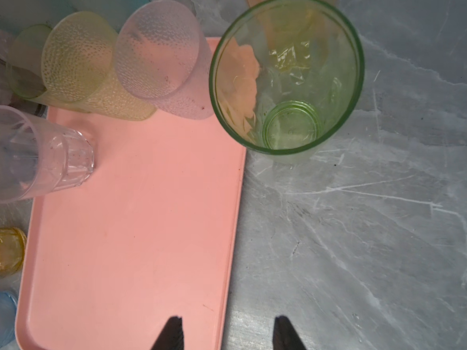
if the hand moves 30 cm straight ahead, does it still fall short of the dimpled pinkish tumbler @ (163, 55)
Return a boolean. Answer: false
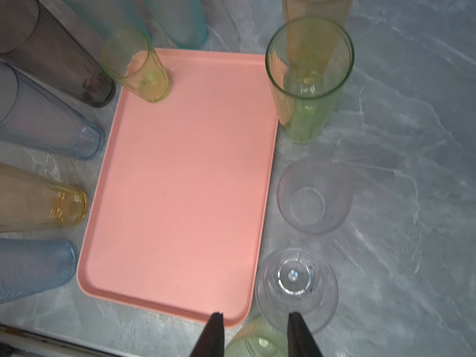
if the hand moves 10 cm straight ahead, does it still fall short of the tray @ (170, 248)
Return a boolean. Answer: true
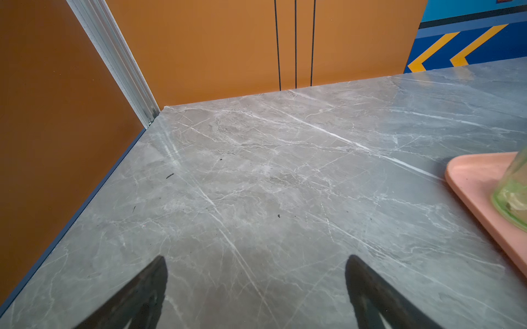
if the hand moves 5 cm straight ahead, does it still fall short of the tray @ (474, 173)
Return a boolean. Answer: true
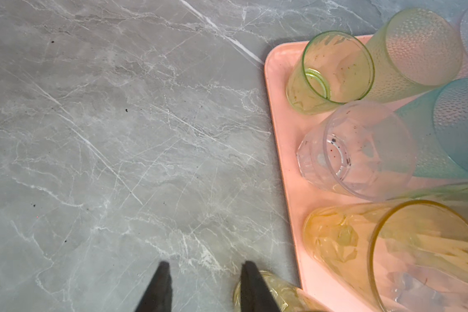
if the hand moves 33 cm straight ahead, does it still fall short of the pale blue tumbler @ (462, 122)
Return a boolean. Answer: false
